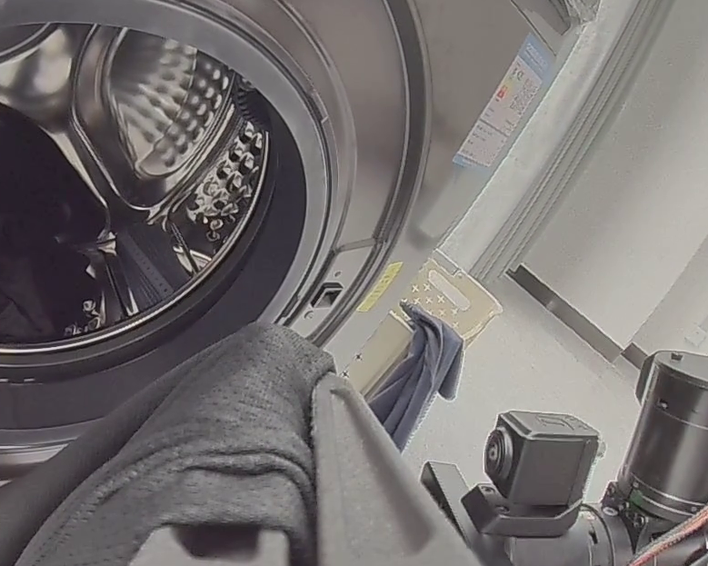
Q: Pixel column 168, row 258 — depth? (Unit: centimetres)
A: 52.4cm
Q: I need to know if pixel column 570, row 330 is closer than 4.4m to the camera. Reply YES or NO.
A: YES
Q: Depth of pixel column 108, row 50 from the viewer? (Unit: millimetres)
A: 382mm
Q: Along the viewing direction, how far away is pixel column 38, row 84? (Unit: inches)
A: 14.3in
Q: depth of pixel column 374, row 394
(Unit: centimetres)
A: 69.6cm
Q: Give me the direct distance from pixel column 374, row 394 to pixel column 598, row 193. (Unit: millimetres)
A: 2102mm
